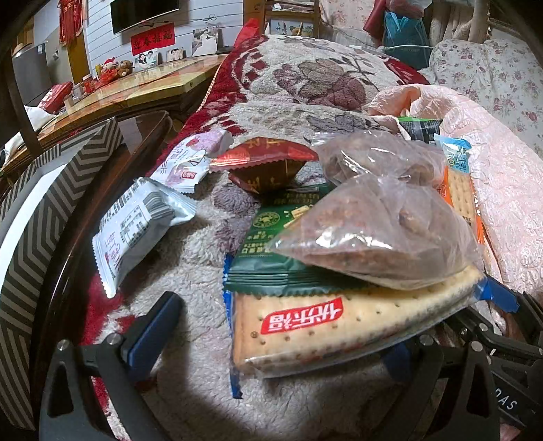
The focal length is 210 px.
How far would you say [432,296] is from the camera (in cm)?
6.0

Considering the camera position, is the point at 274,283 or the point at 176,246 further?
the point at 176,246

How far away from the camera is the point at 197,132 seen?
0.776 feet

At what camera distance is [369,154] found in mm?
92

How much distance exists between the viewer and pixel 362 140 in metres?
0.10

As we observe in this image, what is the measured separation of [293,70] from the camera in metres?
0.33

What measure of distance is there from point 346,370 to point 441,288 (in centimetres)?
5.8

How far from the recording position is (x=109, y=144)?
180 mm

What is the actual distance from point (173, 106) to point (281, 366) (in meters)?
0.53

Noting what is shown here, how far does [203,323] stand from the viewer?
0.310ft

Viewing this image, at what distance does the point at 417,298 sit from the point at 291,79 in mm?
396

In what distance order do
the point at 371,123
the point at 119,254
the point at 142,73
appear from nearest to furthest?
the point at 119,254 → the point at 371,123 → the point at 142,73

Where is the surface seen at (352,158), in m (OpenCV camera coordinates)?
(0.039, -0.030, 0.095)

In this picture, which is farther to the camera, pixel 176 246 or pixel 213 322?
pixel 176 246

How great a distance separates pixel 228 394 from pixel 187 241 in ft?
0.28

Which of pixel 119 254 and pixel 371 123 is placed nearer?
pixel 119 254

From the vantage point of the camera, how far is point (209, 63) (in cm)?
62.0

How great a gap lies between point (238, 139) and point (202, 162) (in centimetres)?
6.2

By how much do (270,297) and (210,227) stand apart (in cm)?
6.2

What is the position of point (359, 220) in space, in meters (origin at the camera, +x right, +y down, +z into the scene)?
(0.027, 0.000, 0.062)

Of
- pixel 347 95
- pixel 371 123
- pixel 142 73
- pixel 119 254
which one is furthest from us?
pixel 142 73

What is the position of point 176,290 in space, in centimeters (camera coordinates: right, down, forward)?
(-5.3, 3.9, 10.6)

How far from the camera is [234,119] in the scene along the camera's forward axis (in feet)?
0.82
